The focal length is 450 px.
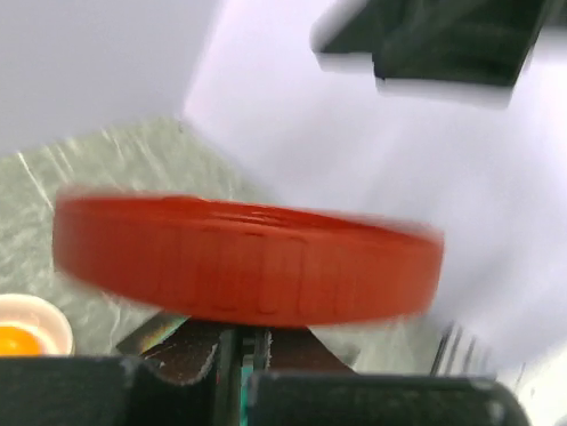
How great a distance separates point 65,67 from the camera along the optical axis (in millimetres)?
647

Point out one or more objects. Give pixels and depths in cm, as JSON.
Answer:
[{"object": "round red lid", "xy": [246, 258], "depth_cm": 8.1}, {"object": "cream cup", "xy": [7, 308], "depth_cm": 43.8}]

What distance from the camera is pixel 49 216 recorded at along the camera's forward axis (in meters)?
0.607

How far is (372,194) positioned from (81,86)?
0.526 meters

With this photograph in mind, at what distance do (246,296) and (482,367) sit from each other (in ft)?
2.831

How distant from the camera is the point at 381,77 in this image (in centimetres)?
21.9

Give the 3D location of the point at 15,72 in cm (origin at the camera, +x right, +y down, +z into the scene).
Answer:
(-35.4, -18.5, 58.3)

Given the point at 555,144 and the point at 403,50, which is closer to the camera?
the point at 403,50

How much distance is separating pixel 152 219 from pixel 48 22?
618 millimetres

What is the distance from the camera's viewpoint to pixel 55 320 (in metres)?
0.448

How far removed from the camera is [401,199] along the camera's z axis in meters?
0.808

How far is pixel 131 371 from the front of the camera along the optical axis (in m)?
0.033

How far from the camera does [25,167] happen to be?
2.135 ft

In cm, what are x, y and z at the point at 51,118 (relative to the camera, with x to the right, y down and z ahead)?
(-36.0, -14.7, 68.7)

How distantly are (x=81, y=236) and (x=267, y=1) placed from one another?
2.619ft

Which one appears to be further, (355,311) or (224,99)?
(224,99)

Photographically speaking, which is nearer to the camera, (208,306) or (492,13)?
(208,306)

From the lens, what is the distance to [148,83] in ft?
2.719
